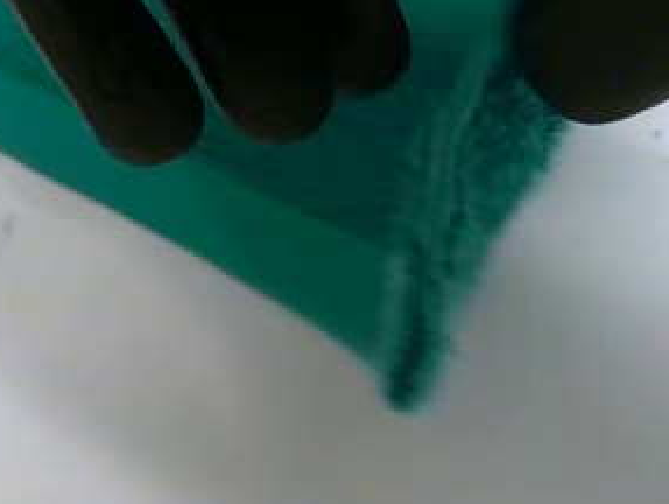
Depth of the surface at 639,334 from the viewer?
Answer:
It's 208 mm away.
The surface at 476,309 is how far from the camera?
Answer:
Looks like 216 mm.
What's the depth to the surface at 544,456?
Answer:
I'd say 209 mm.
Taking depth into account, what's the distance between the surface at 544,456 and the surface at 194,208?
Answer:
I get 105 mm.
